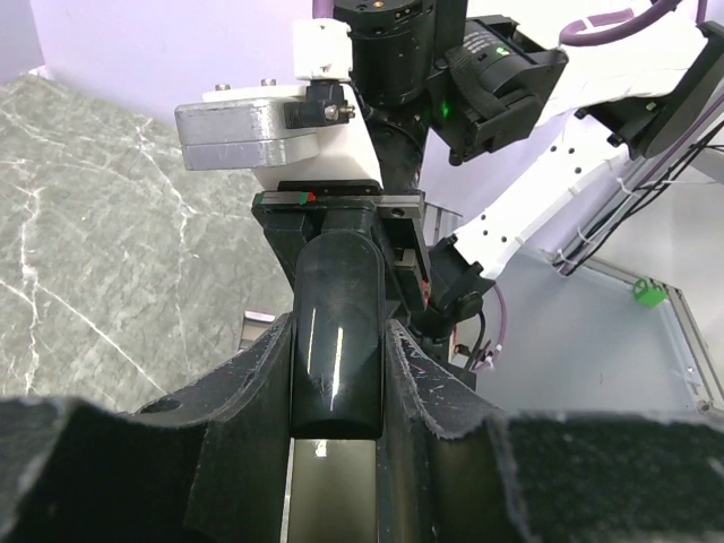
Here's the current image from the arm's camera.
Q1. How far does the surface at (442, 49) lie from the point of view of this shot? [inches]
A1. About 9.3 in.

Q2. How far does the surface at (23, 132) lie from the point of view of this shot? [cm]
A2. About 65.0 cm from the camera.

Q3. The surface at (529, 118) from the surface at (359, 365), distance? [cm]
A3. Straight line: 22.9 cm.

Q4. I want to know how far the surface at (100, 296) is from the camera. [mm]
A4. 512 mm.

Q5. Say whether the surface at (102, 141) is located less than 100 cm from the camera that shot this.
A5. yes

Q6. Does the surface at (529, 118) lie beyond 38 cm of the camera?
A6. no

